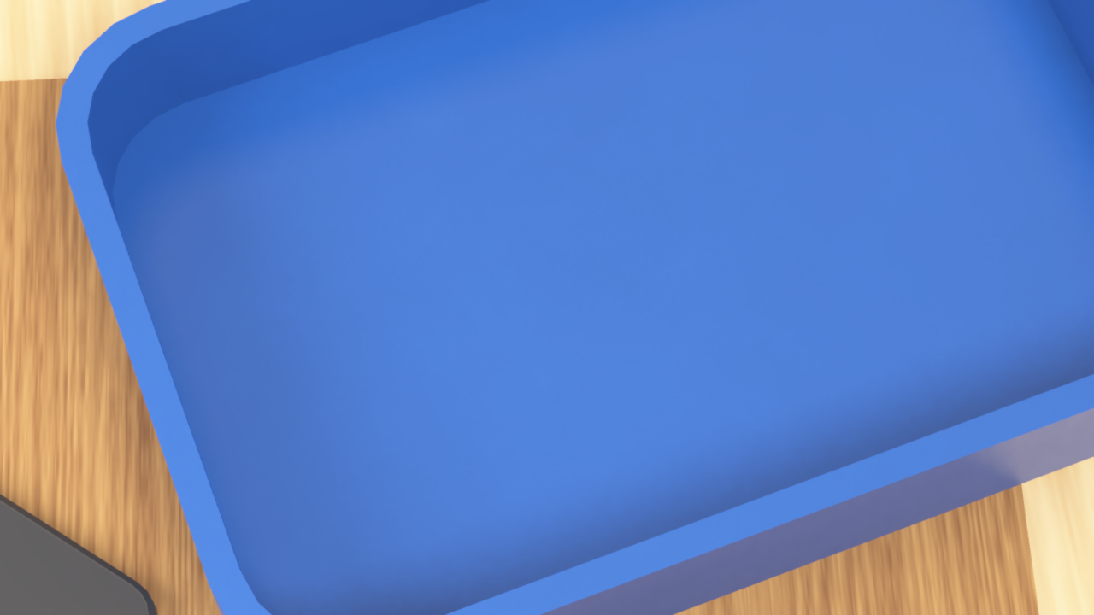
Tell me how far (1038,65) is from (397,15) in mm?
167

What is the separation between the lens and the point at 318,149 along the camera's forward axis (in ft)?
2.184

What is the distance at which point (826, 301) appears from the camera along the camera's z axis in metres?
0.649

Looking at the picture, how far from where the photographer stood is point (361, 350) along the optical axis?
644mm

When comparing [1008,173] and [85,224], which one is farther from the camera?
[1008,173]

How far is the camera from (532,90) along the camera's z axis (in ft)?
2.205

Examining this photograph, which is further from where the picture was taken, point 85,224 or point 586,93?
point 586,93

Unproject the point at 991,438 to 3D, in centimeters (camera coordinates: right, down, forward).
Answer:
(10.1, 3.0, 59.3)

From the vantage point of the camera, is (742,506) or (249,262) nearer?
(742,506)

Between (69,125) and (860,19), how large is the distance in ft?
0.678

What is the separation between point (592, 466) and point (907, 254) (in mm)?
98

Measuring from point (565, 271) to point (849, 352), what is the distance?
0.074 metres

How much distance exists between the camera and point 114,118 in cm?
64.9

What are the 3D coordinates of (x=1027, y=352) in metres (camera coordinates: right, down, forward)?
(0.119, 0.011, 0.643)

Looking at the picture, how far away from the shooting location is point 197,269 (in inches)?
25.69

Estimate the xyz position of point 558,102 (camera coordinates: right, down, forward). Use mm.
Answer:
(3, -53, 671)

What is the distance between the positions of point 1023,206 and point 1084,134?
2.6 centimetres

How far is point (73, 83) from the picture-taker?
0.629 meters

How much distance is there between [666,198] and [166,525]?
150 mm

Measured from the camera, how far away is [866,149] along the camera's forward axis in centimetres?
66.5

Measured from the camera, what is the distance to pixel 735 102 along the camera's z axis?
2.201ft
